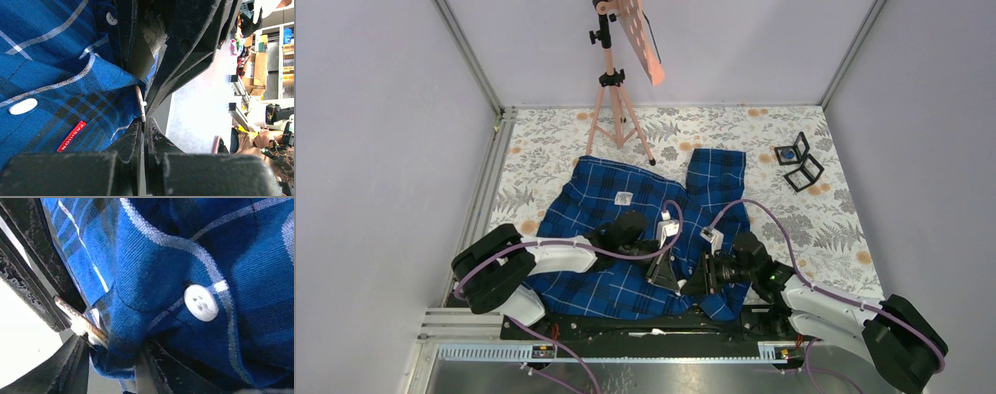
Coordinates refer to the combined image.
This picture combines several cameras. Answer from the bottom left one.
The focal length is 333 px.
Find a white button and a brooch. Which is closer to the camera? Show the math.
White button: at (201, 302), depth ≈ 9.8 cm
Brooch: at (78, 321), depth ≈ 13.7 cm
Depths: 9.8 < 13.7
Closer: white button
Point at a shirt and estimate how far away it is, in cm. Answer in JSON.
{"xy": [245, 219], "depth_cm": 9.7}
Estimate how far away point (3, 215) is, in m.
0.113
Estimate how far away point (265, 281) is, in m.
0.088
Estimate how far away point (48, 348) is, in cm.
35.6
